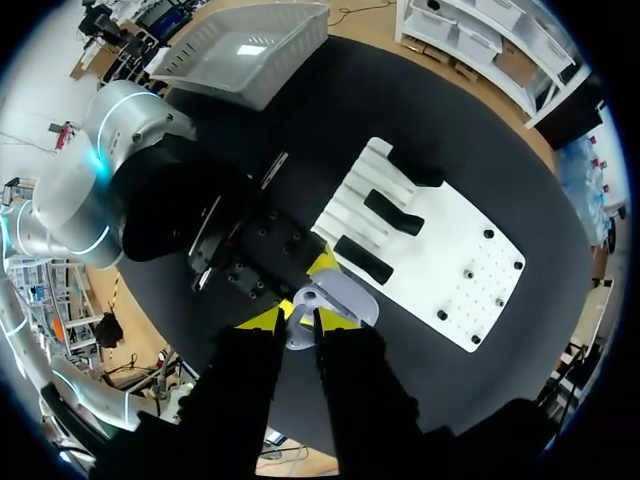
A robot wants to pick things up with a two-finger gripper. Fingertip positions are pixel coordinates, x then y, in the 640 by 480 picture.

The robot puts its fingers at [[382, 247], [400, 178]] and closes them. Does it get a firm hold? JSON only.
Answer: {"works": false, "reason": "slips"}

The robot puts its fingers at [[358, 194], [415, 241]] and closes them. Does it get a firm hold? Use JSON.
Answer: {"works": true}

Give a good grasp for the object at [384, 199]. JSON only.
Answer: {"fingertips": [[380, 230], [399, 199]]}

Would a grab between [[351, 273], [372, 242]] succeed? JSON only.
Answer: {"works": true}

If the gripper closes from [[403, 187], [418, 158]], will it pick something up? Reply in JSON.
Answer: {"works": true}

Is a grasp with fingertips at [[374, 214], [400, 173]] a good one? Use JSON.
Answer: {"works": false, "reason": "finger_hits_object"}

